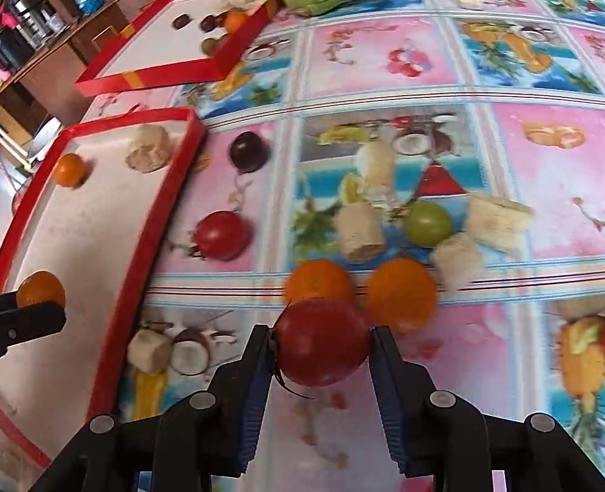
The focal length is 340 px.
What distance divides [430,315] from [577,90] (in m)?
0.245

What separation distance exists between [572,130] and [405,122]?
0.436 feet

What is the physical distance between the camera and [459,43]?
255mm

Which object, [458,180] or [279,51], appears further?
[279,51]

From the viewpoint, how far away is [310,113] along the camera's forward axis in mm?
255

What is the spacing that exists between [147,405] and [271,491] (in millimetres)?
96

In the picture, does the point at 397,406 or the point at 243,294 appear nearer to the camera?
the point at 397,406

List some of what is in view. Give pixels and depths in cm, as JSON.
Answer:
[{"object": "desk", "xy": [562, 153], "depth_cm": 18.3}, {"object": "green fruit", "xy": [429, 223], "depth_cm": 16.9}]

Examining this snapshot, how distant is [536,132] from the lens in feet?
0.640

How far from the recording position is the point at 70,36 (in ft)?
3.061

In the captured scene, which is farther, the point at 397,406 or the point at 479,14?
the point at 479,14

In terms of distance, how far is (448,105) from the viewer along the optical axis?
224 mm

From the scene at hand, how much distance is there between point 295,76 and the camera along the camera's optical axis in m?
0.284

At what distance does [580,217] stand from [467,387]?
0.421ft

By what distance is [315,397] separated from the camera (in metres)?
0.165

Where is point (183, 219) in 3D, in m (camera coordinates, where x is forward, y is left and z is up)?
(0.244, 0.088, 0.020)

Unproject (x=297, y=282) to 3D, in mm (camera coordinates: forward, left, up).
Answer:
(167, 2, -18)

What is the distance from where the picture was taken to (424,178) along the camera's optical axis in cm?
20.4
